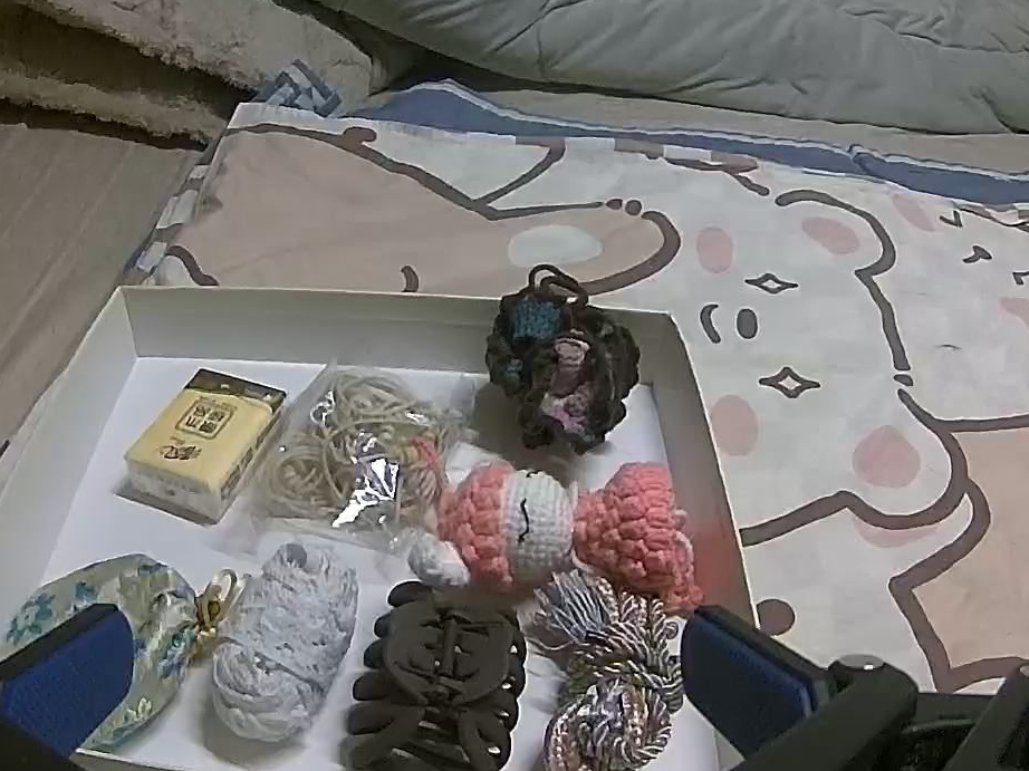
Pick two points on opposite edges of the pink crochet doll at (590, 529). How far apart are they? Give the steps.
Physical size ~ 10.5 cm
Edges: (439, 512), (688, 540)
Apparent size = sqrt((688 - 439)**2 + (540 - 512)**2) = 251 px
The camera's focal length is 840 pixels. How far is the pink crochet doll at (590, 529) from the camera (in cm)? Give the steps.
Depth = focal length * physical size / apparent size = 840 * 10.5 / 251 = 35.1 cm
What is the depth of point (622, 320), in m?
0.446
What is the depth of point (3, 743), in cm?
7.4
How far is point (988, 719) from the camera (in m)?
0.071
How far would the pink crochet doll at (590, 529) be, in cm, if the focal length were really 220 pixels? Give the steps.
Depth = focal length * physical size / apparent size = 220 * 10.5 / 251 = 9.2 cm
